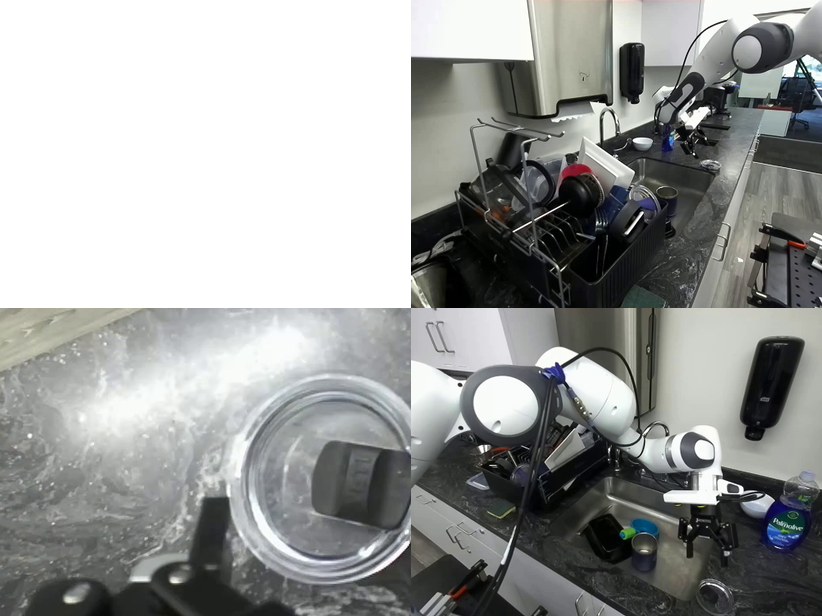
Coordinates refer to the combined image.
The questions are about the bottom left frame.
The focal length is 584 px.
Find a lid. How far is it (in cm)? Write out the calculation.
Pixel: (286, 478)
Opposite edges: (330, 373), (330, 585)
Span in the image = 585 - 373 = 212 px
Actual span: about 9.2 cm
Depth = focal length * actual span / span in the image = 584 * 9.2 / 212 = 25.3 cm
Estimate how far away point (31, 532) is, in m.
0.326
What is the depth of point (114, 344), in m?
0.323
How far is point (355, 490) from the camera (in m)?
0.237
